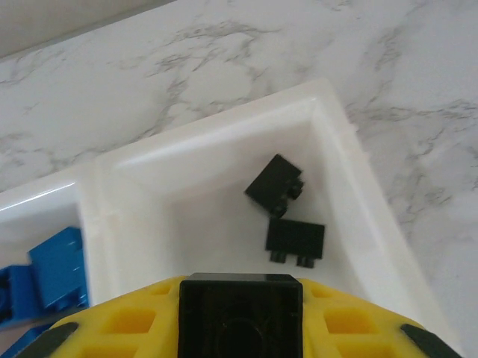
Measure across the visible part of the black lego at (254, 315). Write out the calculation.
Real span ≈ 3.1 cm
Edge pixels: (178, 315), (302, 315)
Span in pixels = 302 - 178 = 124 px
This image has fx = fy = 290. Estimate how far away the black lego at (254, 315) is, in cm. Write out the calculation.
Depth = focal length * real span / span in pixels = 290 * 3.1 / 124 = 7.2 cm
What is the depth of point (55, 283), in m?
0.175
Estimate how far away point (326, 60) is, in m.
0.230
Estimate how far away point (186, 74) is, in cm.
24.7
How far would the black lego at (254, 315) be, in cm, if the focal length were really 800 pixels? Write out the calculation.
Depth = focal length * real span / span in pixels = 800 * 3.1 / 124 = 20.0 cm
